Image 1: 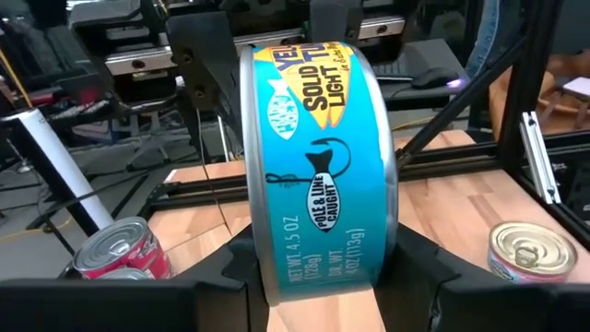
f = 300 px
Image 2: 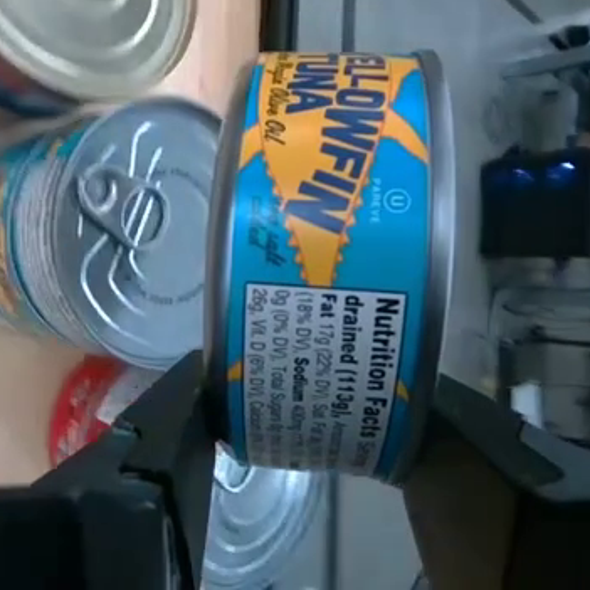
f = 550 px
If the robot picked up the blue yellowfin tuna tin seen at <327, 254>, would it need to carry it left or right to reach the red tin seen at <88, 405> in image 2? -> Left.
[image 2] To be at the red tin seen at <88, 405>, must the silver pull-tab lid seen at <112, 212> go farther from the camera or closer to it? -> Farther.
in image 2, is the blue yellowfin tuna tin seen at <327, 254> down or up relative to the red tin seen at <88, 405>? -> Up.
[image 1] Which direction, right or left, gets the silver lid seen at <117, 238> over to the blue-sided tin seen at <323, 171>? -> Right.
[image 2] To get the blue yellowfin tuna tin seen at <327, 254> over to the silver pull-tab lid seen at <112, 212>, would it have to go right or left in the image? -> Left.
